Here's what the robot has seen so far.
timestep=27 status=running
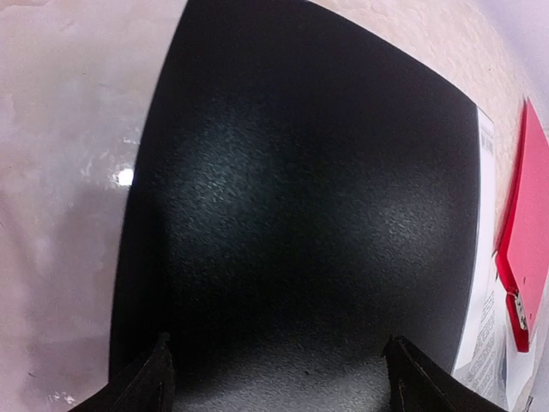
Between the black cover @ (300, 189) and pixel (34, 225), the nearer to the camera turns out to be pixel (34, 225).
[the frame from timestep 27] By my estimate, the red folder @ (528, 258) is 0.262 metres from the camera.
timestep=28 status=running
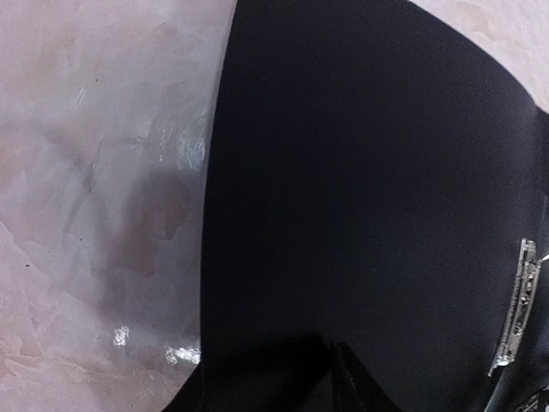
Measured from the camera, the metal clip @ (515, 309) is 0.157 metres away.
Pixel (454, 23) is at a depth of 0.146 metres.
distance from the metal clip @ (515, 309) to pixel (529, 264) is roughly 0.033 metres
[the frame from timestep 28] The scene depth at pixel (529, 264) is 0.158 metres.
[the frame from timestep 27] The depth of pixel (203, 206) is 0.108 metres.
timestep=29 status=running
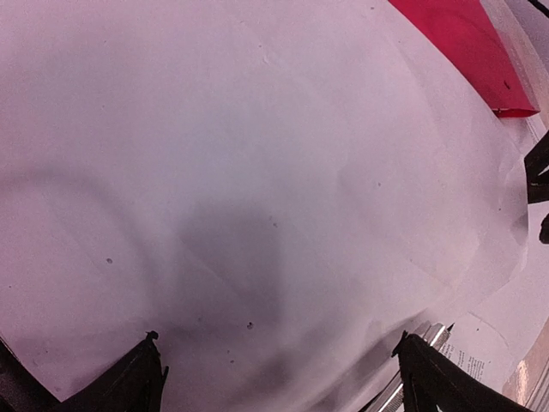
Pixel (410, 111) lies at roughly 0.142 metres from the camera.
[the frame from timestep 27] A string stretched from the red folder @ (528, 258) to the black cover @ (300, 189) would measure 0.319 metres.
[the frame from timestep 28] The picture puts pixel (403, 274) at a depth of 0.130 metres.
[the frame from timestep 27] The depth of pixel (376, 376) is 0.146 metres.
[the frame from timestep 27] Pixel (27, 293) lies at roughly 0.077 metres from the camera.
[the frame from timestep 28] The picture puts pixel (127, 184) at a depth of 0.111 metres.
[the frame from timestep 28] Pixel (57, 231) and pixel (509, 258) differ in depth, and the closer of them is pixel (57, 231).
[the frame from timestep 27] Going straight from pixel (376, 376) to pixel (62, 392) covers 0.155 metres.
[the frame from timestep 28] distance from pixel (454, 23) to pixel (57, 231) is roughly 0.246 metres
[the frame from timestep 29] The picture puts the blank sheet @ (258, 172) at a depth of 0.111 metres.
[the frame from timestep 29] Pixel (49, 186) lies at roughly 0.085 metres from the camera.
